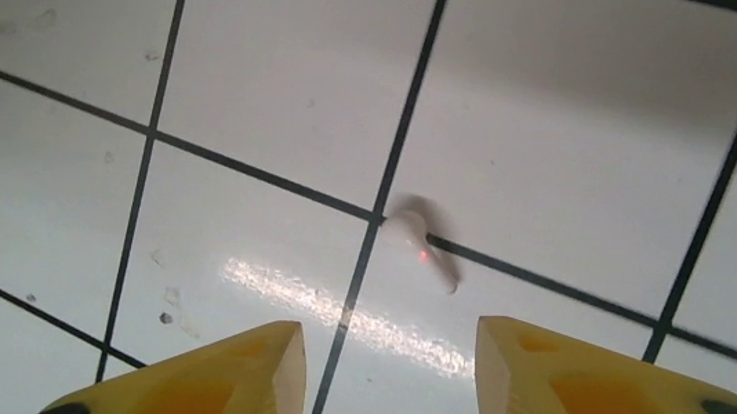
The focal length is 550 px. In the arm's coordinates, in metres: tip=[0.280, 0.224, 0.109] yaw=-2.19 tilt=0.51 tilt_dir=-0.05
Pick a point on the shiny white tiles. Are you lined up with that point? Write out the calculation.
Shiny white tiles: pixel (283, 58)
Going straight down, the gripper lands at: (470, 233)
Error right in the picture ≈ -0.067 m
Error up in the picture ≈ 0.063 m
Picture right, in the arm's axes = (cos(yaw), sin(yaw)) = (cos(-2.19), sin(-2.19)) = (-0.580, -0.814)
Picture up, in the arm's axes = (-sin(yaw), cos(yaw)) = (0.814, -0.580)
Move = error right × picture right + error up × picture up = -0.067 × (-0.580, -0.814) + 0.063 × (0.814, -0.580) = (0.090, 0.018) m
Target = tip + move = (0.280, 0.224) + (0.090, 0.018) = (0.370, 0.242) m
Length of the move = √(0.090² + 0.018²) = 0.092 m
Lined up (within 0.02 m)? 0.092 ≥ 0.02, so no
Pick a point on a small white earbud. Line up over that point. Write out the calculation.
Small white earbud: pixel (423, 246)
Going straight down, the gripper lands at: (470, 233)
Error right in the picture ≈ -0.016 m
Error up in the picture ≈ -0.005 m
Picture right, in the arm's axes = (cos(yaw), sin(yaw)) = (cos(-2.19), sin(-2.19)) = (-0.580, -0.814)
Picture up, in the arm's axes = (-sin(yaw), cos(yaw)) = (0.814, -0.580)
Move = error right × picture right + error up × picture up = -0.016 × (-0.580, -0.814) + (-0.005) × (0.814, -0.580) = (0.005, 0.016) m
Target = tip + move = (0.280, 0.224) + (0.005, 0.016) = (0.285, 0.240) m
Length of the move = √(0.005² + 0.016²) = 0.017 m
Already lined up (within 0.02 m)? 0.017 < 0.02, so yes
